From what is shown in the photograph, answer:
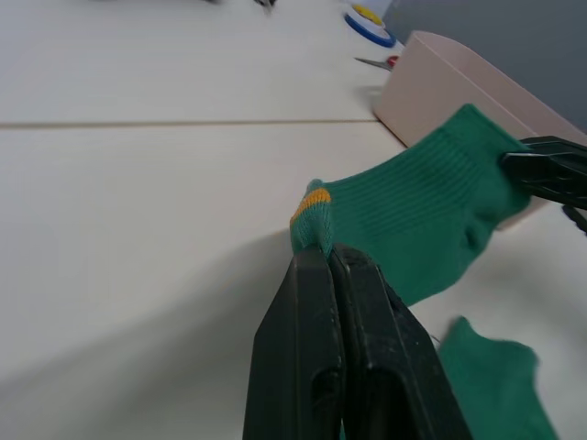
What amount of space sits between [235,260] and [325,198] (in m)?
0.112

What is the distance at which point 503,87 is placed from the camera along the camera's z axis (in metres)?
0.446

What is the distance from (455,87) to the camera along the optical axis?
0.350 metres

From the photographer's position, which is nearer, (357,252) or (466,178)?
(357,252)

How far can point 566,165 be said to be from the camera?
17.4 cm

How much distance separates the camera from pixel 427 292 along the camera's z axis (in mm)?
174

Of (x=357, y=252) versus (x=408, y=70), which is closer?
(x=357, y=252)

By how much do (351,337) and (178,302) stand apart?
132 millimetres

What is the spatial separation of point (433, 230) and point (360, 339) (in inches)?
4.26

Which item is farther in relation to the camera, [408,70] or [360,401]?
[408,70]

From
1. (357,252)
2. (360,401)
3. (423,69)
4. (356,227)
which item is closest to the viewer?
(360,401)

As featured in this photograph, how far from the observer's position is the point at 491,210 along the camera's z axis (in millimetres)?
170

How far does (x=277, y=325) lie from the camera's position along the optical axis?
6.5 centimetres

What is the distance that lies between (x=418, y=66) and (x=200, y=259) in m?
0.308

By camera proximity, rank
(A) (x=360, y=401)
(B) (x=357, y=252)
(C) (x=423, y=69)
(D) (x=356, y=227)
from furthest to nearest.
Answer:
(C) (x=423, y=69)
(D) (x=356, y=227)
(B) (x=357, y=252)
(A) (x=360, y=401)

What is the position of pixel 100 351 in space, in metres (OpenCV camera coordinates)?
(-0.080, 0.054, 0.147)

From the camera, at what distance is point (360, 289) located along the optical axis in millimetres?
68

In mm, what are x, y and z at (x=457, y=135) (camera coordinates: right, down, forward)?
(74, -38, 163)

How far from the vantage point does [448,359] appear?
22.4 centimetres

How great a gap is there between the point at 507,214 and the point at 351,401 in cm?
15.3

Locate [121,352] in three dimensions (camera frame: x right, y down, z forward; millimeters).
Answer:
(-72, 56, 150)

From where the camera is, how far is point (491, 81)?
45.3cm

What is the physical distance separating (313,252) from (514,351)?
0.785 feet
